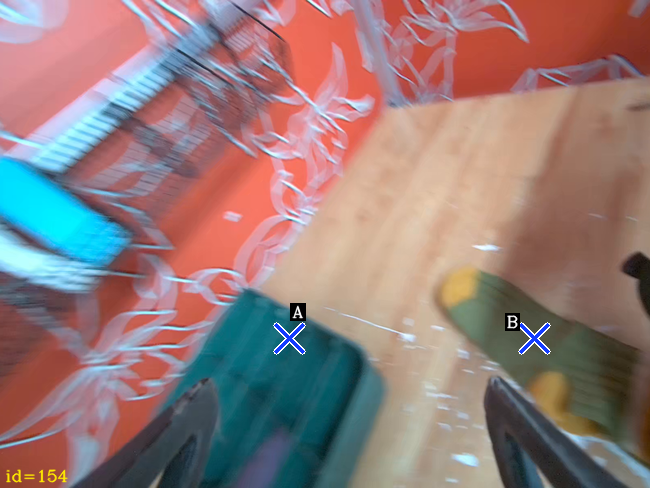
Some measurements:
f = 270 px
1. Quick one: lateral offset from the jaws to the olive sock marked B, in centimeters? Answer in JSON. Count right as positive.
{"right_cm": 22.4}
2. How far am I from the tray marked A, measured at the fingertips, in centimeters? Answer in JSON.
{"value_cm": 35.3}
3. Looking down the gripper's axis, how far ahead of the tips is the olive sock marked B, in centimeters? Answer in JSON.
{"value_cm": 17.4}
